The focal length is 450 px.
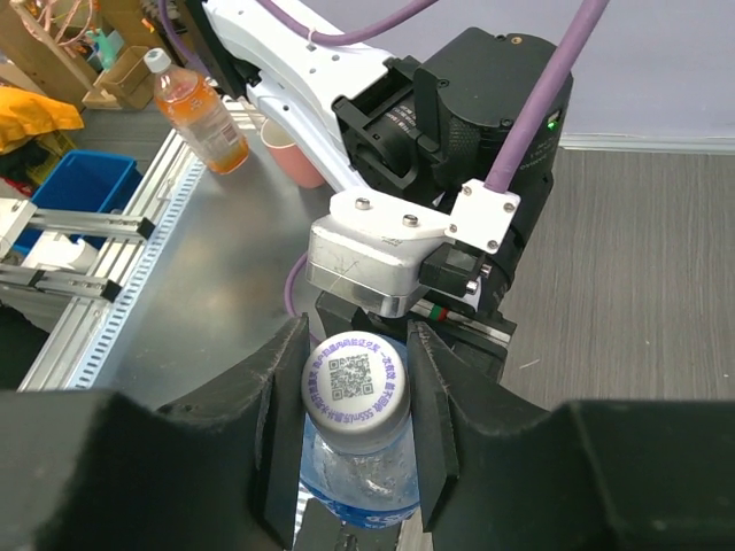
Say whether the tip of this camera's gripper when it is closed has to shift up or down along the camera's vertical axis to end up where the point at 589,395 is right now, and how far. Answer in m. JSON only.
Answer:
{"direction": "down", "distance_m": 0.108}

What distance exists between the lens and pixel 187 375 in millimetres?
597

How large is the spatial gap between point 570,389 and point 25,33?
2.781m

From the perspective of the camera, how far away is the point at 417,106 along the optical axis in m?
0.228

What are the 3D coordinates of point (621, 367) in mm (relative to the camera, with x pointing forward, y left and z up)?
(472, -267, -98)

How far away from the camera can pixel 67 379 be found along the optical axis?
642mm

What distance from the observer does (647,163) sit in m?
0.581

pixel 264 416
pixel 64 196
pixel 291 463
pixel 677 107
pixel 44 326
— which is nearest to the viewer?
pixel 264 416

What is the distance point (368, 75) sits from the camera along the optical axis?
0.978ft

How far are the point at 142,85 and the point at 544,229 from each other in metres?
2.409

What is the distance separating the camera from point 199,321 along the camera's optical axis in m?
0.634

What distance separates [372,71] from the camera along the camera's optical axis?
0.981ft

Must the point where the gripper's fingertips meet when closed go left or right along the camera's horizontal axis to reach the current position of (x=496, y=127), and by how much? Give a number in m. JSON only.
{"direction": "right", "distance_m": 0.054}

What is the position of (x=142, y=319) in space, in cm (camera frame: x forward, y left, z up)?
(66.2, 33.5, -6.6)

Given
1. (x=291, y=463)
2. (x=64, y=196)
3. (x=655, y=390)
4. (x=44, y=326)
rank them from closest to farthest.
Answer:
(x=291, y=463)
(x=655, y=390)
(x=44, y=326)
(x=64, y=196)

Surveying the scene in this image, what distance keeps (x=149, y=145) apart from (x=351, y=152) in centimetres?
219.4

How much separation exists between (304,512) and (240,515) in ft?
1.544

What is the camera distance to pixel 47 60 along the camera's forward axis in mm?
2222

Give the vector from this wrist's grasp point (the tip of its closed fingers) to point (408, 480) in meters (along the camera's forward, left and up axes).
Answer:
(0.005, -0.016, -0.053)

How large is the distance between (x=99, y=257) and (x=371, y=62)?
2.112ft

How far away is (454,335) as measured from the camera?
19.0 cm

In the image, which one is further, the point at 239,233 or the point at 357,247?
the point at 239,233

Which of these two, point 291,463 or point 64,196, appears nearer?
point 291,463

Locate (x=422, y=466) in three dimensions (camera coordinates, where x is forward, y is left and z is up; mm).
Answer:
(116, -14, -49)

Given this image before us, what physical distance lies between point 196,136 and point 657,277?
0.654m

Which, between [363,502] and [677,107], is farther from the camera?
[677,107]

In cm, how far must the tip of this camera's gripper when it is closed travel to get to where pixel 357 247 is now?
2.8
